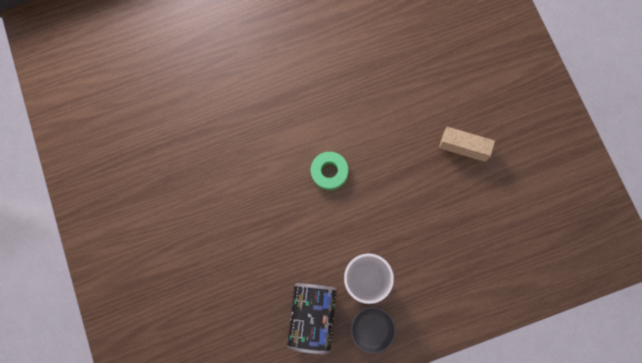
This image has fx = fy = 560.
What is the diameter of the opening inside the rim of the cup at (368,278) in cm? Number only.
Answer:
7.3
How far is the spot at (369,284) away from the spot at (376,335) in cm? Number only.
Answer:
8.8
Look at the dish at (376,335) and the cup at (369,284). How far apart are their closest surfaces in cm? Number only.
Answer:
1.4
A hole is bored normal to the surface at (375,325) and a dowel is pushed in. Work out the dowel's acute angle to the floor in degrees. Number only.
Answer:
90
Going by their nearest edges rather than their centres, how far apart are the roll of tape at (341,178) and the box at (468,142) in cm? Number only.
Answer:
17.4
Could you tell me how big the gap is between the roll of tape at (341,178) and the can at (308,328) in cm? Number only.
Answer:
17.6
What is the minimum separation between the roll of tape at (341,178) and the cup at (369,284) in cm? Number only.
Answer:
14.1
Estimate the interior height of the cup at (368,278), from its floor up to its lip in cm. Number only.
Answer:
8.9
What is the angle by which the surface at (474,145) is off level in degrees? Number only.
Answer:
1
